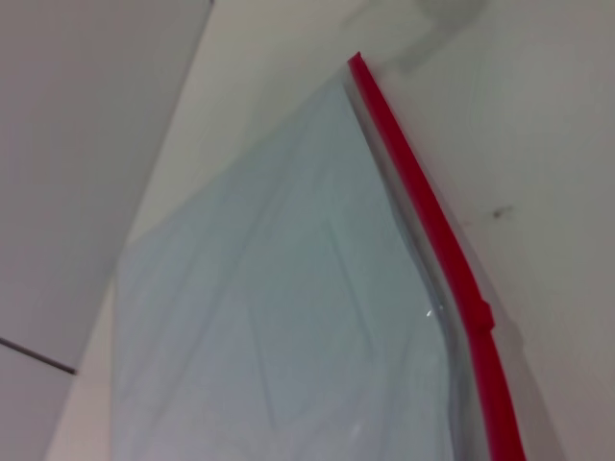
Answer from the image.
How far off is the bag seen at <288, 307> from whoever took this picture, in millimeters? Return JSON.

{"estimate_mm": 276}

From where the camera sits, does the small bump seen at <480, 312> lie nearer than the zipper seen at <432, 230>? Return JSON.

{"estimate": true}

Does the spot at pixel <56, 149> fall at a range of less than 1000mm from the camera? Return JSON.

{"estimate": true}

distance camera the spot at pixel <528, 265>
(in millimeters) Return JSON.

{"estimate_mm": 207}

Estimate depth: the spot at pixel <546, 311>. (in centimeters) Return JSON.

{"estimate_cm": 19.4}

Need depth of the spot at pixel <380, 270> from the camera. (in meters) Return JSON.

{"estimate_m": 0.250}

